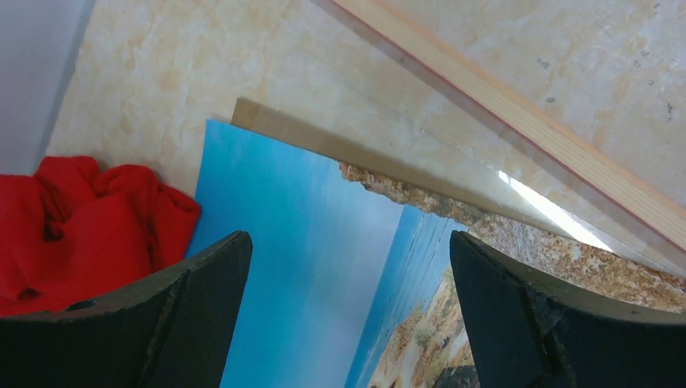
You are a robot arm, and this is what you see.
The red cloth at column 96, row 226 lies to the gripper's left.
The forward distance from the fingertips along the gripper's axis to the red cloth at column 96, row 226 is 3 inches.
